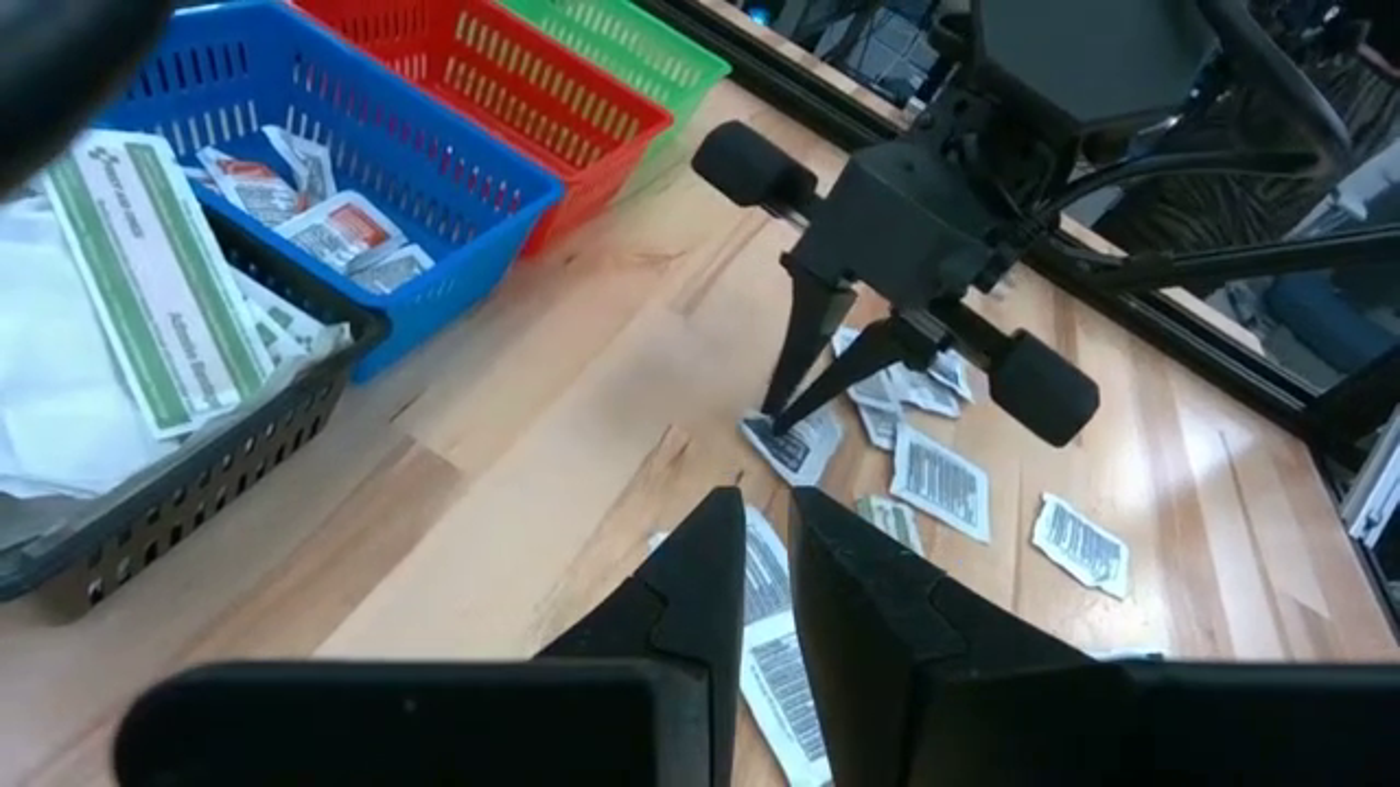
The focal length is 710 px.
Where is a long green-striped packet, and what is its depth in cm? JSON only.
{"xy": [154, 265], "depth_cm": 19.2}
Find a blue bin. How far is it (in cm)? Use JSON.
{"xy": [246, 68], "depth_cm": 29.3}
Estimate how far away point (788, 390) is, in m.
0.317
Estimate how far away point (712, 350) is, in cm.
35.3
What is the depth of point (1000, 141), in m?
0.248
